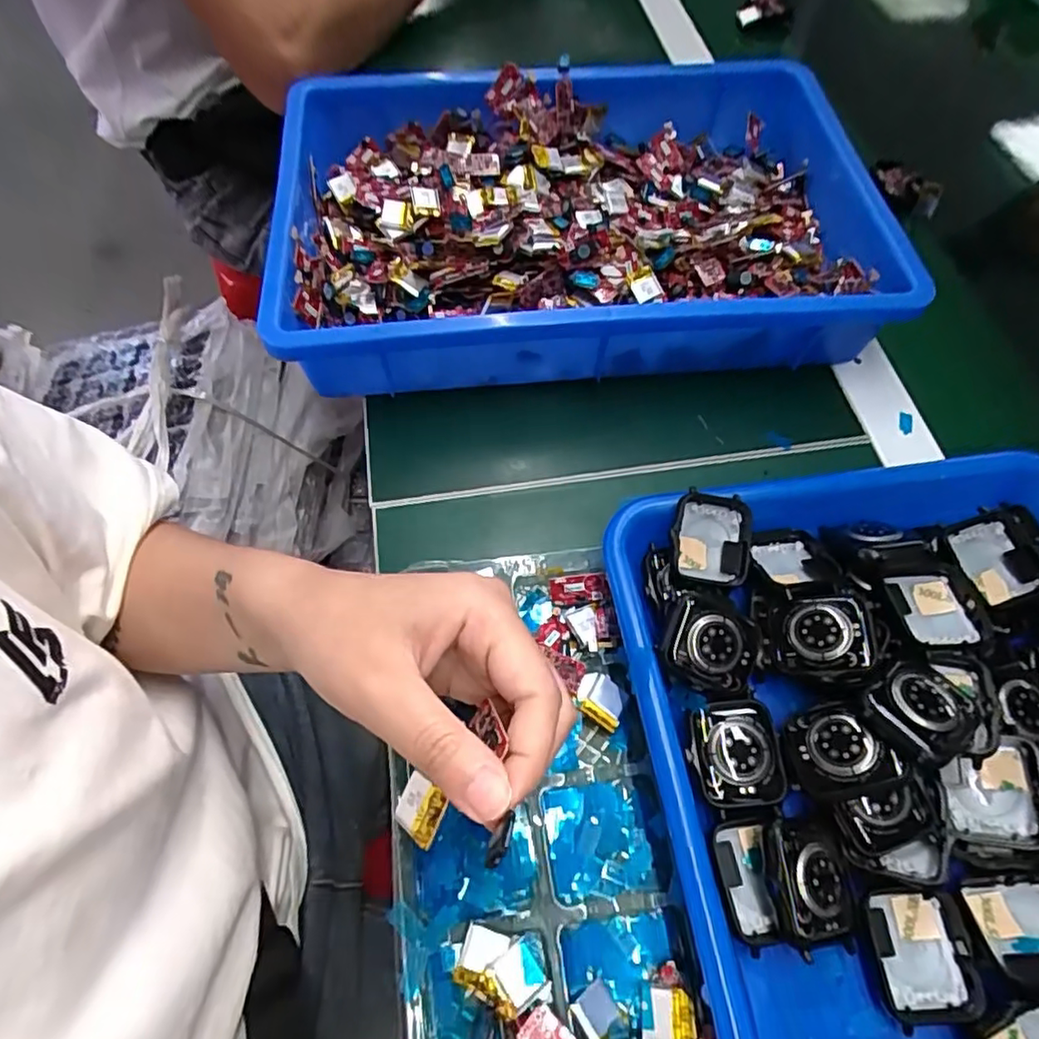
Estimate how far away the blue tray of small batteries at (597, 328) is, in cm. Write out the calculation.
Opposite edges: (260, 303), (930, 273)
True span: about 43.9 cm
Apparent span = sqrt((930 - 260)^2 + (303 - 273)^2) = 671 px
Focal length: about 610 px
Depth = focal length * true span / apparent span = 610 * 43.9 / 671 = 39.9 cm
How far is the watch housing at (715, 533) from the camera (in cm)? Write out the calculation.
Opposite edges: (711, 494), (711, 585)
True span: about 4.3 cm
Apparent span = 585 - 494 = 91 px
Depth = focal length * true span / apparent span = 610 * 4.3 / 91 = 28.8 cm
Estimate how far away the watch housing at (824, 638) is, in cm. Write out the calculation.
Opposite edges: (772, 646), (879, 646)
True span: about 4.6 cm
Apparent span = 879 - 772 = 107 px
Depth = focal length * true span / apparent span = 610 * 4.6 / 107 = 26.2 cm
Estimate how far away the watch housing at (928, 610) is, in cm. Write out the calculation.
Opposite edges: (882, 579), (985, 638)
True span: about 5.2 cm
Apparent span = sqrt((985 - 882)^2 + (638 - 579)^2) = 119 px
Depth = focal length * true span / apparent span = 610 * 5.2 / 119 = 26.7 cm
